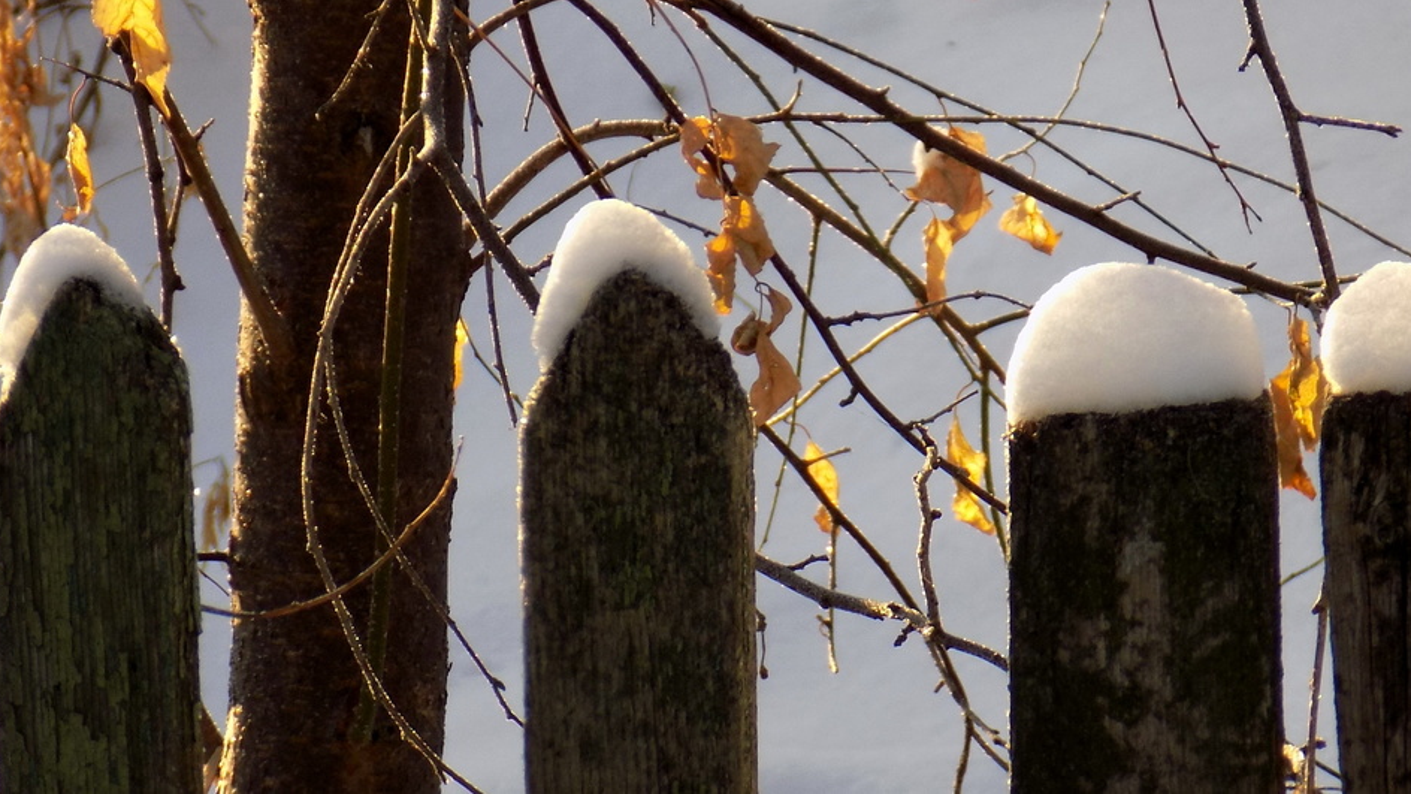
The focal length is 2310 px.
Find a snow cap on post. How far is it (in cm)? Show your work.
Pixel: (1132, 344)
Opposite edges: (1011, 358), (1254, 334)
Size in the image = sqrt((1254 - 1011)**2 + (358 - 334)**2) = 244 px
Physical size ~ 9.8 cm
Distance from the camera = focal length * physical size / size in the image = 2310 * 9.8 / 244 = 92.8 cm
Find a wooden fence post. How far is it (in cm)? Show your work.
Pixel: (640, 558)
Opposite edges: (635, 274), (640, 793)
Size in the image = sqrt((640 - 635)**2 + (793 - 274)**2) = 519 px
Physical size ~ 20.6 cm
Distance from the camera = focal length * physical size / size in the image = 2310 * 20.6 / 519 = 91.7 cm
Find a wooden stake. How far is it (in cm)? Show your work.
Pixel: (93, 556)
Opposite edges: (90, 284), (93, 790)
Size in the image = sqrt((93 - 90)**2 + (790 - 284)**2) = 506 px
Physical size ~ 20.8 cm
Distance from the camera = focal length * physical size / size in the image = 2310 * 20.8 / 506 = 95.0 cm
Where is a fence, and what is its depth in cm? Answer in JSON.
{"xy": [677, 573], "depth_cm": 91.8}
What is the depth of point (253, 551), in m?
1.309
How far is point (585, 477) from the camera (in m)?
0.919
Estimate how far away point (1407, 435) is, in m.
0.913
